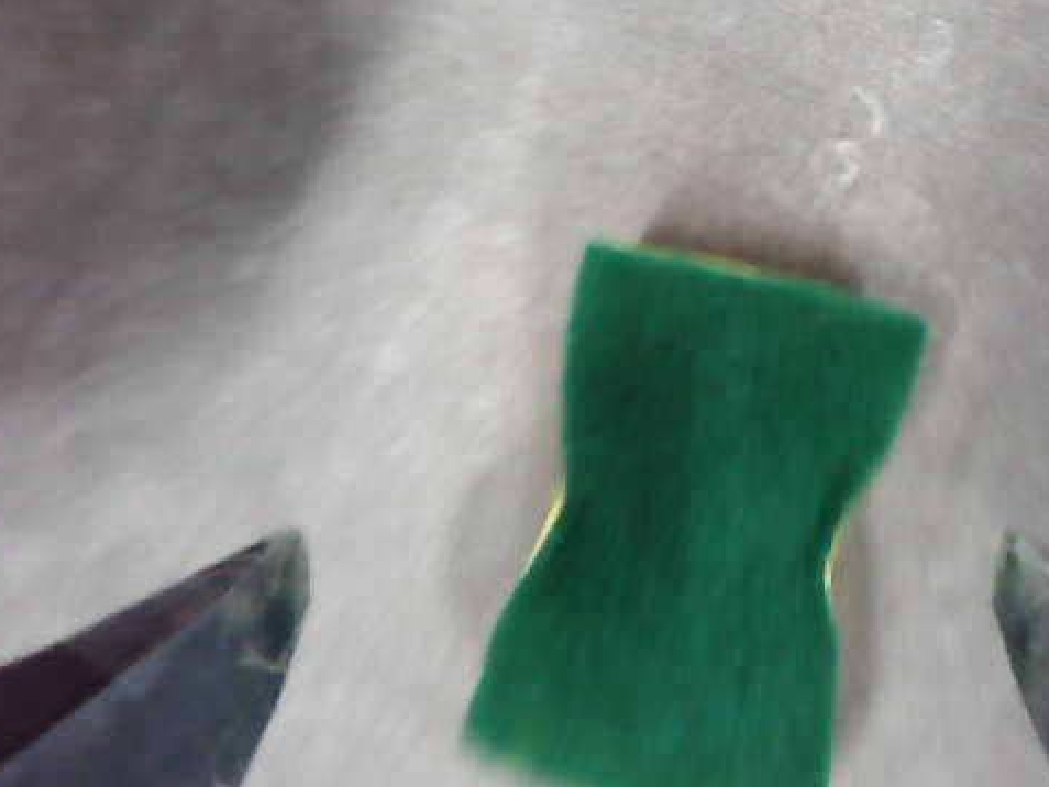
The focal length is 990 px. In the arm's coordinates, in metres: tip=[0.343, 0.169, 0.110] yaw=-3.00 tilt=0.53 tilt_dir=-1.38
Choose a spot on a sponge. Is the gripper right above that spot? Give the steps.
Sponge: at (704, 544)
Where the gripper would land: (666, 576)
Error right in the picture ≈ 0.007 m
Error up in the picture ≈ 0.006 m
Picture right, in the arm's axes = (cos(yaw), sin(yaw)) = (cos(-3.00), sin(-3.00)) = (-0.990, -0.141)
Picture up, in the arm's axes = (-sin(yaw), cos(yaw)) = (0.141, -0.990)
Move = error right × picture right + error up × picture up = 0.007 × (-0.990, -0.141) + 0.006 × (0.141, -0.990) = (-0.006, -0.007) m
Target = tip + move = (0.343, 0.169) + (-0.006, -0.007) = (0.337, 0.162) m
Length of the move = √((-0.006)² + (-0.007)²) = 0.009 m
Lined up (within 0.02 m)? 0.009 < 0.02, so yes
